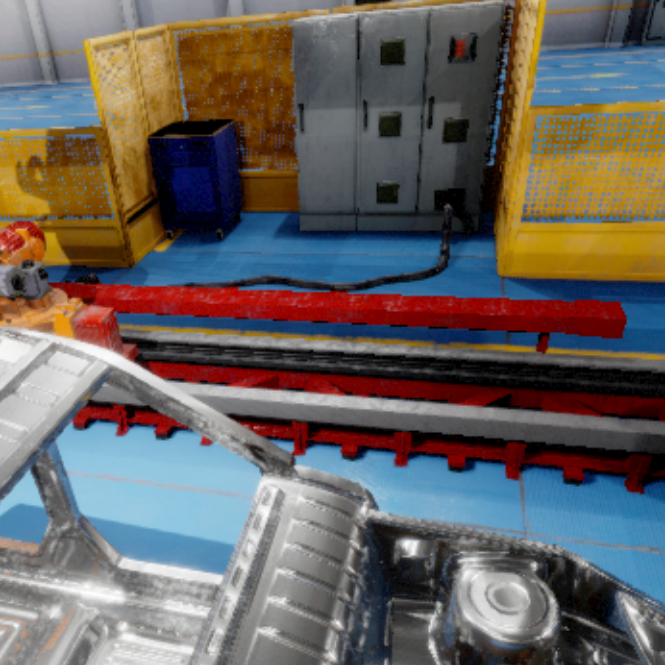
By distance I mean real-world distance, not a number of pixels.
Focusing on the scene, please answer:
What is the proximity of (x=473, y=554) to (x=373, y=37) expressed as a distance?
6.12 meters

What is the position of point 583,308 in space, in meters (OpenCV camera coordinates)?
(1.61, -0.12, 4.34)

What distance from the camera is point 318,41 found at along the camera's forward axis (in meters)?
6.88

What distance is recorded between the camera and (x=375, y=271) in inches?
261

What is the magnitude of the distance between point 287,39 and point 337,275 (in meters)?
3.04

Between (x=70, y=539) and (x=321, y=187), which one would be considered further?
(x=321, y=187)

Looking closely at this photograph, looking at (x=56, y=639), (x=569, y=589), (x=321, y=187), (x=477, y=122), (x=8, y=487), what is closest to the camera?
(x=8, y=487)

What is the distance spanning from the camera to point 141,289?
4898mm

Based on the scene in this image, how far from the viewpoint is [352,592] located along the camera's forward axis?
155 centimetres

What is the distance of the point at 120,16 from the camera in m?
23.4

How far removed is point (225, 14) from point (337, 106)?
18.3 meters

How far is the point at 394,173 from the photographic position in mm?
7361

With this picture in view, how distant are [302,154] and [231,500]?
4893 mm

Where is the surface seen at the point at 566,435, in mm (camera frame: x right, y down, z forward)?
(1288, 602, 3605)

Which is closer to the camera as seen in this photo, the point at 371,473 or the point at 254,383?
the point at 371,473

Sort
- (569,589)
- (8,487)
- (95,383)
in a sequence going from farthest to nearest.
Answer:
1. (569,589)
2. (95,383)
3. (8,487)

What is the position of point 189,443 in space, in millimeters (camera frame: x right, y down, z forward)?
(-990, 769, 4077)

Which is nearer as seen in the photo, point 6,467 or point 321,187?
point 6,467

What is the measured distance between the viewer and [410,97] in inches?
275

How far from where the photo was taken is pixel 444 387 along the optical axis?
171 inches

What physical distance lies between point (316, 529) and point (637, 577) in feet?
7.25

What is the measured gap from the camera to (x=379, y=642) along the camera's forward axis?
1749mm

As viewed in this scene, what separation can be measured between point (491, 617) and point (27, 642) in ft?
6.28
